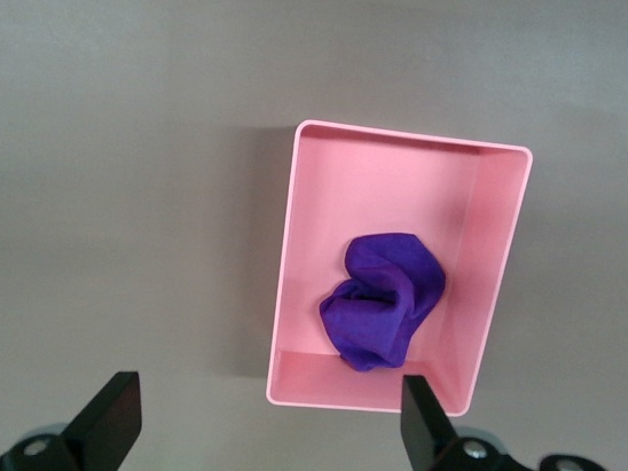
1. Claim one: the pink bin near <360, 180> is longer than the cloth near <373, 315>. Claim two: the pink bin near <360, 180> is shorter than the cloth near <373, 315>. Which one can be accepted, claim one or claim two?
claim one
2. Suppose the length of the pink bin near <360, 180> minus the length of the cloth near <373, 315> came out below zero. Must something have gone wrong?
yes
